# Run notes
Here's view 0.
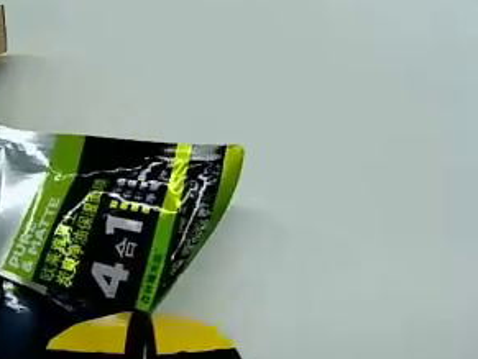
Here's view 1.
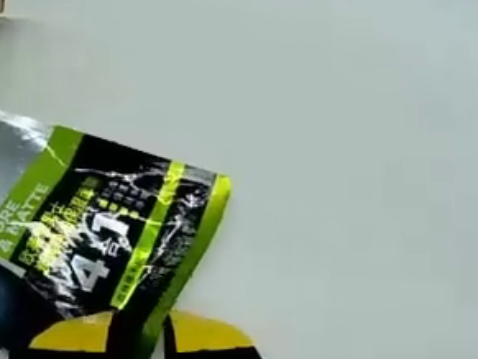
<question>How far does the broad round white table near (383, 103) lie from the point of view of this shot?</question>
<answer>8.8 inches</answer>
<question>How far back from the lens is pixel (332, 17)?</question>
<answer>10.8 inches</answer>
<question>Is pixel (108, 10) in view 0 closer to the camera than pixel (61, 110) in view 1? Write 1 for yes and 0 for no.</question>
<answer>0</answer>
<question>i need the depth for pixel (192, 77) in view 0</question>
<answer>8.4 inches</answer>
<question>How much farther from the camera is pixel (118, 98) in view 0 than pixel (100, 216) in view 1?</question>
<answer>2.3 inches</answer>
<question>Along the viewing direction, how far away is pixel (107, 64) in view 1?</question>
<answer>7.6 inches</answer>
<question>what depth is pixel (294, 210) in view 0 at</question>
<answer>6.7 inches</answer>
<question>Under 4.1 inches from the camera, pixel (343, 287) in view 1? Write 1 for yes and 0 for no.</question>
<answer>0</answer>
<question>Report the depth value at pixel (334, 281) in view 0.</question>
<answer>6.0 inches</answer>
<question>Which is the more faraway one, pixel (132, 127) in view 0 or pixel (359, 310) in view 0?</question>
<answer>pixel (132, 127) in view 0</answer>
